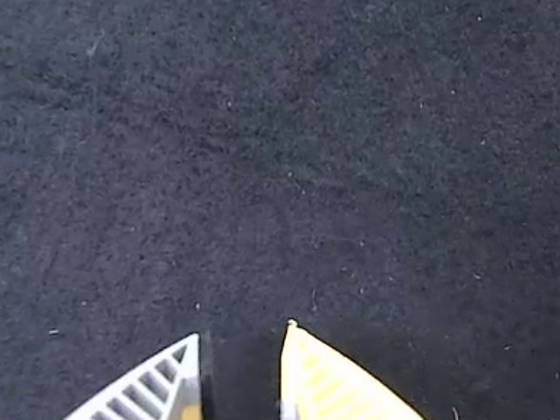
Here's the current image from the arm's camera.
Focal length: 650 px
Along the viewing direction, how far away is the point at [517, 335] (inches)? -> 6.2
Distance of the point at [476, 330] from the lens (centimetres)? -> 15.7
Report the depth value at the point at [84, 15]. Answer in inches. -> 7.0
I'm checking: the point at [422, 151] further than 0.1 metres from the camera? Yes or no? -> Yes.
